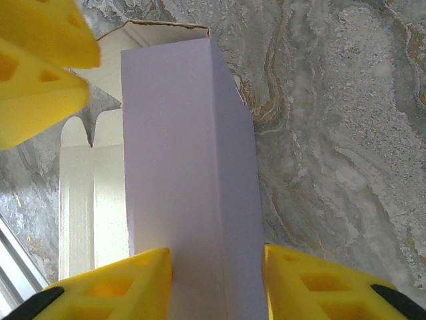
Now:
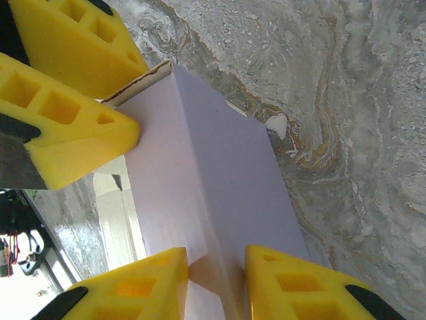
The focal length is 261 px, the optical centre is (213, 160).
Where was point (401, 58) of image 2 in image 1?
[331, 33]
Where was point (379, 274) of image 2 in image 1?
[311, 207]
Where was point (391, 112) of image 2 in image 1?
[323, 75]
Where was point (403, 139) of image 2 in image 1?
[331, 96]
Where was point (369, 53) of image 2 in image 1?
[308, 27]
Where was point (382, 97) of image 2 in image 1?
[317, 62]
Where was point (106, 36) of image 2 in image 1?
out of view
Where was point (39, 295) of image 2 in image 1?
out of view
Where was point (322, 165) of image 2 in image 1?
[268, 118]
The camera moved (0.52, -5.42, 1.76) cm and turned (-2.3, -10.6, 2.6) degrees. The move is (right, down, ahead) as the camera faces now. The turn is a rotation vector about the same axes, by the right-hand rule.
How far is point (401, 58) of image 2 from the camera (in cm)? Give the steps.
Match in image 1: (331, 33)
Lens distortion: small
Corrected for the turn = (331, 33) rotated by (2.3, 10.6, -2.6) degrees = (392, -2)
Parallax in y = -2 - 58 = -60 px
Pixels from centre = -2 - 160 = -162 px
Depth = (focal length · move down - pixels from centre · move ahead) / parallax = (261 · (-5.42) - (-162) · 1.76) / (-60) = (-1414.62 - (-285.12)) / (-60) = -1129.5 / (-60) = 18.8 cm
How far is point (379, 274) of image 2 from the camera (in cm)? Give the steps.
Match in image 1: (311, 207)
Lens distortion: small
Corrected for the turn = (311, 207) rotated by (2.3, 10.6, -2.6) degrees = (372, 194)
Parallax in y = 194 - 274 = -80 px
Pixels from centre = 194 - 160 = 34 px
Depth = (focal length · move down - pixels from centre · move ahead) / parallax = (261 · (-5.42) - 34 · 1.76) / (-80) = (-1414.62 - 59.84) / (-80) = -1474.46 / (-80) = 18.4 cm
